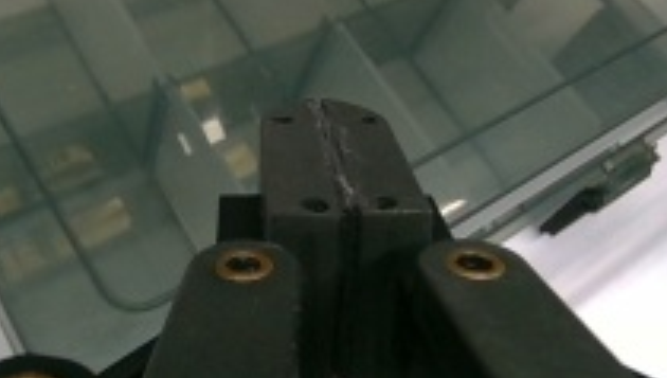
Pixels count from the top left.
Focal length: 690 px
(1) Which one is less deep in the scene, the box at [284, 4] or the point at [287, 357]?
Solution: the point at [287, 357]
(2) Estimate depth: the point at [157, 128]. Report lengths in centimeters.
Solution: approximately 16.1 cm
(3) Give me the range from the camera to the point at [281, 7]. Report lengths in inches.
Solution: approximately 7.4 in
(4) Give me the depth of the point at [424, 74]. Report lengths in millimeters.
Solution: approximately 226 mm
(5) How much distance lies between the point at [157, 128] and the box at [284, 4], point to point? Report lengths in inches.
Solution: approximately 2.1 in
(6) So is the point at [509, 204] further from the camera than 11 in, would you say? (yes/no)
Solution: no
